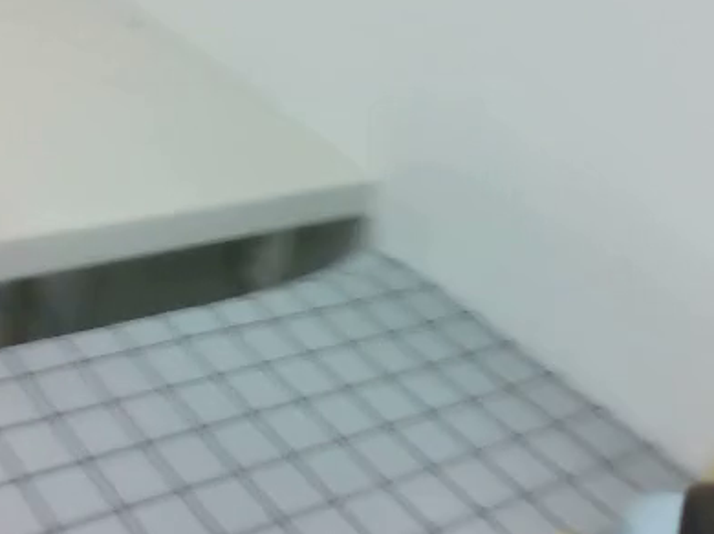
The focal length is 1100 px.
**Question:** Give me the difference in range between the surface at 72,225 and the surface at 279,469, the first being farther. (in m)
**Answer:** 0.152 m.

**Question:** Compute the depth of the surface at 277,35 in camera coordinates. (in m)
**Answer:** The surface at 277,35 sits about 0.970 m away.

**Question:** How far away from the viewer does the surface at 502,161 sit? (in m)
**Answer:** About 0.782 m from the camera.

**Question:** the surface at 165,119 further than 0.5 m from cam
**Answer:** Yes.

